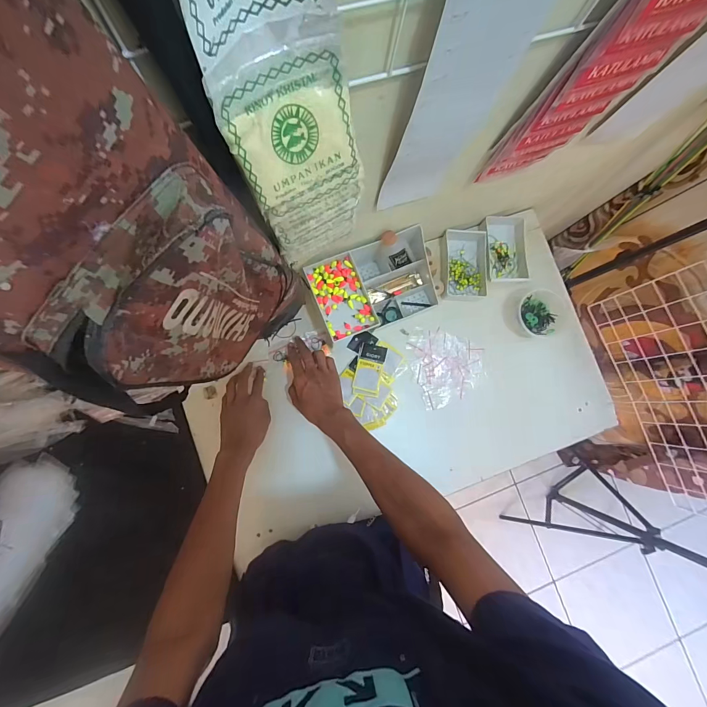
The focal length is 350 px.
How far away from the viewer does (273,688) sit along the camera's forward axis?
0.900ft

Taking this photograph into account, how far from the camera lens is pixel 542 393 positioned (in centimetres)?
70.3

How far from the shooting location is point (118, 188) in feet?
0.559

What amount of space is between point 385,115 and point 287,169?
5.37 inches

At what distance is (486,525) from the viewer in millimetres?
1352

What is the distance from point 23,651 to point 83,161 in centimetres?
81.7

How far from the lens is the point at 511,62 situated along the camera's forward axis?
0.287 metres

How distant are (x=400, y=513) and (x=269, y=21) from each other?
1.502 ft

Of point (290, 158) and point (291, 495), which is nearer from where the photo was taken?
point (290, 158)

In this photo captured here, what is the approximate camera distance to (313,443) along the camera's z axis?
0.660 m

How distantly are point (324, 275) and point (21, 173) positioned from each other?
0.490 m

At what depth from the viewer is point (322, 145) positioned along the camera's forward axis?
269 mm

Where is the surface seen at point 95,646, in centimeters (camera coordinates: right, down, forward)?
(-41.9, 47.7, 56.3)

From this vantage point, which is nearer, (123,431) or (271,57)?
(271,57)

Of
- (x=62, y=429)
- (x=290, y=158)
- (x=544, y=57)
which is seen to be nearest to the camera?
(x=290, y=158)

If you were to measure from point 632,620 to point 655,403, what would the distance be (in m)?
1.071

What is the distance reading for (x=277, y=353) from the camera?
67.3 cm

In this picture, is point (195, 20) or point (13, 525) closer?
point (195, 20)

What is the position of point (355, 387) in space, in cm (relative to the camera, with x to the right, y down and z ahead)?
(0.4, 6.5, 67.0)

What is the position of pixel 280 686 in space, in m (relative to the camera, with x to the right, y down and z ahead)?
(-0.058, 0.262, 0.272)

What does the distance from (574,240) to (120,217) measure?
48.63 inches

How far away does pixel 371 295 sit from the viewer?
70.5 cm

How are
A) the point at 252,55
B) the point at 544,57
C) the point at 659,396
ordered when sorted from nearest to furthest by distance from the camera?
the point at 252,55
the point at 544,57
the point at 659,396
